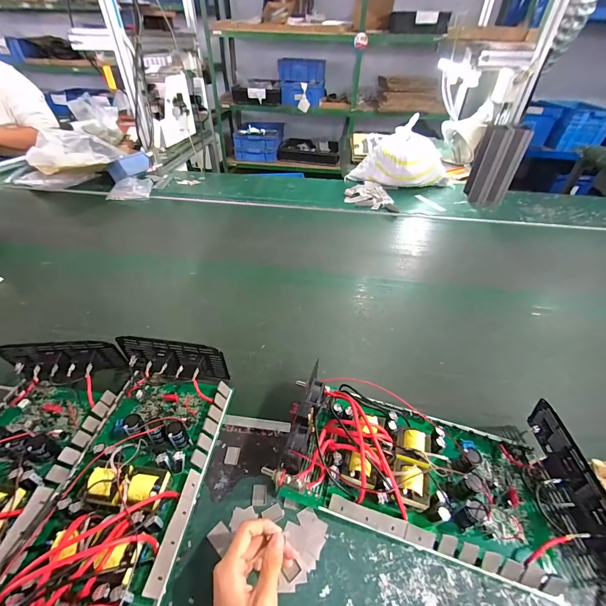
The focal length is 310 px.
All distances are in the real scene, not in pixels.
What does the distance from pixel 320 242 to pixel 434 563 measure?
0.864 meters

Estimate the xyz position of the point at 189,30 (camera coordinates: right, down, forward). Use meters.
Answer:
(-0.588, -1.413, 1.586)

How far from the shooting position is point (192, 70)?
1696mm

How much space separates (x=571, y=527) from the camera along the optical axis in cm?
38.6

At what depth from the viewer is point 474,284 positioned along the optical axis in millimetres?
976

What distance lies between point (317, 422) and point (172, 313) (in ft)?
1.443

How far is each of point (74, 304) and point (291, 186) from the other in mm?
890

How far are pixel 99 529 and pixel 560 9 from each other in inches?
59.88

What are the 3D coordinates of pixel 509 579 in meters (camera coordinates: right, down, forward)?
(0.236, 0.316, 0.350)

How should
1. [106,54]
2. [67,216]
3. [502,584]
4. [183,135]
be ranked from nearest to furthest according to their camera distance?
[502,584], [67,216], [106,54], [183,135]

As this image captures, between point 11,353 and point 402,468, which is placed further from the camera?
point 11,353

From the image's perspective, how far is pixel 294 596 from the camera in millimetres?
342

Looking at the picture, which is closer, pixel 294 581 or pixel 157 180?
pixel 294 581

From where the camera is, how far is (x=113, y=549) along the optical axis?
32.7 centimetres

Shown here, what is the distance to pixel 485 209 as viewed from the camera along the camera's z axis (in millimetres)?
1112

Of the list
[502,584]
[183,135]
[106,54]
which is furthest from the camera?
[183,135]

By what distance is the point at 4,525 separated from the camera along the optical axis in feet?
1.210

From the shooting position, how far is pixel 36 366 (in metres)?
0.506

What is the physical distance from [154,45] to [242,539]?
2.190 metres

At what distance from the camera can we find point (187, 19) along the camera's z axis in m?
1.551

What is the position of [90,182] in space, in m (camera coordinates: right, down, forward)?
(-0.857, -0.487, 1.236)

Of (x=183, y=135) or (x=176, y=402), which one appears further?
(x=183, y=135)

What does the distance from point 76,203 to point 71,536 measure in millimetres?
1113
